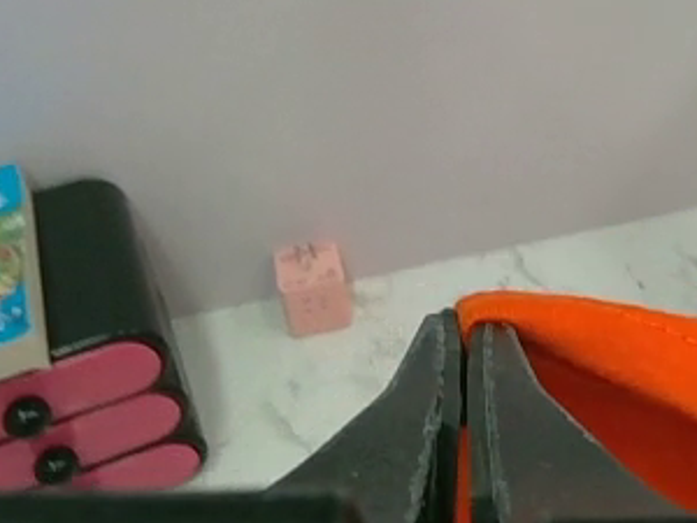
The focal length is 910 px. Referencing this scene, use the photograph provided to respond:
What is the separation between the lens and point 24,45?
698 millimetres

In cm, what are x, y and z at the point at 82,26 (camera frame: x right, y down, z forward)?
(-19.4, -17.4, 69.5)

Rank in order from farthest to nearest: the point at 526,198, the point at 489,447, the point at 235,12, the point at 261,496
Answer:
the point at 526,198
the point at 235,12
the point at 489,447
the point at 261,496

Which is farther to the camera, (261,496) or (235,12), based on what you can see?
(235,12)

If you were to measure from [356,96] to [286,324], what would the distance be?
237 mm

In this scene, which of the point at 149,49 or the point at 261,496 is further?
the point at 149,49

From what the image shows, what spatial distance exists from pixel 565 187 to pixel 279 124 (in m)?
0.290

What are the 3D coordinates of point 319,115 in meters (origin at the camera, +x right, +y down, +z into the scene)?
(-0.023, -0.125, 0.778)

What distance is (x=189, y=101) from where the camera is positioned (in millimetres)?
751

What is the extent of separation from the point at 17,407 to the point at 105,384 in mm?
57

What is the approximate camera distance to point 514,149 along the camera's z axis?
2.748 feet

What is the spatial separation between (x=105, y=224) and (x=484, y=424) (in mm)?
676

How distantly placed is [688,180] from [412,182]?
0.295 metres

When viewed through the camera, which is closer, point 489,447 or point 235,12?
point 489,447

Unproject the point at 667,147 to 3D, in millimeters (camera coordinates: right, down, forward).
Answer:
(316, -113, 866)

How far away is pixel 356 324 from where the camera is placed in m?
0.872

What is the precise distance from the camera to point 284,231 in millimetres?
857

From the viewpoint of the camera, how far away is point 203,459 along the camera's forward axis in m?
0.756

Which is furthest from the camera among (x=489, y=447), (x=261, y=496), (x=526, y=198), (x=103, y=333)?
(x=526, y=198)

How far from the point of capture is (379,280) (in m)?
0.910

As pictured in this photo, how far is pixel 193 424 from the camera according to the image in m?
0.733

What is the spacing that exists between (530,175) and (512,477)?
803 mm

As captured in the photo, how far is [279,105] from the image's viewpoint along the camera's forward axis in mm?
766
